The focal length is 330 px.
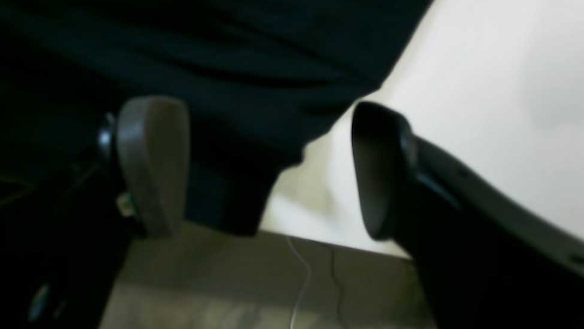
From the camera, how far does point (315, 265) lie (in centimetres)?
102.7

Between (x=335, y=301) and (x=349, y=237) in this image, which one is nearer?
(x=349, y=237)

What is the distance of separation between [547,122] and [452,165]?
0.167 meters

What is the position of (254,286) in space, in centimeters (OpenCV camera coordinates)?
(-11.5, 36.4, 99.8)

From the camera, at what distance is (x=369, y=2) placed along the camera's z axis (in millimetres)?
162

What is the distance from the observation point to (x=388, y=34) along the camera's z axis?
16.7cm

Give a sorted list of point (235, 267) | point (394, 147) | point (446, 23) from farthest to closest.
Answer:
point (235, 267) → point (446, 23) → point (394, 147)

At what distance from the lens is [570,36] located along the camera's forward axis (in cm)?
19.2

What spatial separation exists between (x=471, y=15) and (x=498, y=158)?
0.268 ft

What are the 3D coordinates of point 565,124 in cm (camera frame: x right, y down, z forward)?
(16.1, -2.4, 20.2)

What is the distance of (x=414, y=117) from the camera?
18.0 centimetres

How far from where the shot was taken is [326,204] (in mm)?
179

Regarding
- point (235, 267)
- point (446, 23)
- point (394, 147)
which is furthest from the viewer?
point (235, 267)

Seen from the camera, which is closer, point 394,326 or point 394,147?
point 394,147

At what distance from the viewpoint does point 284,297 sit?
102.6 centimetres

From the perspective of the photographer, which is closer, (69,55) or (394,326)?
(69,55)

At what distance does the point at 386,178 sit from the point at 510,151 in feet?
0.489

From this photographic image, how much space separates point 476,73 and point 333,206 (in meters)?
0.107

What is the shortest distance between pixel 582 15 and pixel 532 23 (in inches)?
1.33

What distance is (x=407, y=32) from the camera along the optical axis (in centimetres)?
16.9

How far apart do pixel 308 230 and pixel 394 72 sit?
0.312 ft

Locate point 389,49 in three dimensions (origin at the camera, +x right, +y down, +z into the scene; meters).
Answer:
(0.049, -0.059, 0.168)

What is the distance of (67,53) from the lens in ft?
0.434
